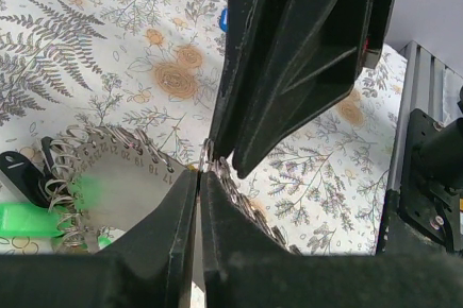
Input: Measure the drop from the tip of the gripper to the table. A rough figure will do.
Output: roughly 134 millimetres
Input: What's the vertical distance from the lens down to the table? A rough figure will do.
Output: roughly 250 millimetres
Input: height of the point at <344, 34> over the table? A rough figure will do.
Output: roughly 173 millimetres
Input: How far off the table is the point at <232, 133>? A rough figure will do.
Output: roughly 137 millimetres
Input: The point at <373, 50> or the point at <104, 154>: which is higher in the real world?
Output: the point at <373, 50>
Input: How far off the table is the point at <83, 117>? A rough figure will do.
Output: roughly 0 millimetres
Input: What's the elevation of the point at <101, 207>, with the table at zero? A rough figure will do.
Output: roughly 47 millimetres
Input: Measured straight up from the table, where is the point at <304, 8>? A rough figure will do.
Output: roughly 184 millimetres
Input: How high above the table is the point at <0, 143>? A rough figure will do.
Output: roughly 0 millimetres
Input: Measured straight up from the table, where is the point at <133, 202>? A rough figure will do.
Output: roughly 72 millimetres
